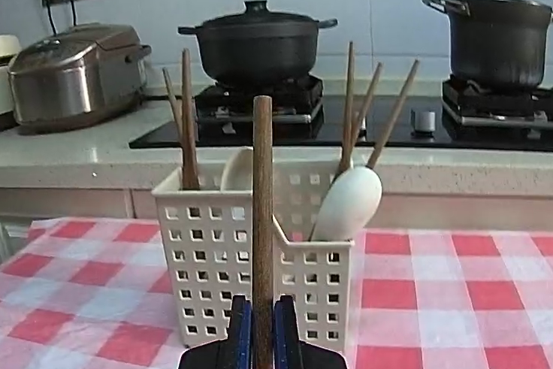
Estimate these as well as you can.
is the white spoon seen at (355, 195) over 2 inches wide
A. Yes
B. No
B
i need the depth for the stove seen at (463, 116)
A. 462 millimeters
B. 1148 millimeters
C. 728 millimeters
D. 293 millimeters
C
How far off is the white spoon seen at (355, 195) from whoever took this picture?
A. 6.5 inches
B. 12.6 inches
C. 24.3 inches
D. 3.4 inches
B
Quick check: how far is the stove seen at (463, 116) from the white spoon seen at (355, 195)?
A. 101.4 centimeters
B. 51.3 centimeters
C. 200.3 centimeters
B
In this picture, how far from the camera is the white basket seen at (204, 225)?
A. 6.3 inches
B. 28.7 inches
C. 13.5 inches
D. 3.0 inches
C
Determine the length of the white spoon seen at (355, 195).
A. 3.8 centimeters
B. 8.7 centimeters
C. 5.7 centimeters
C
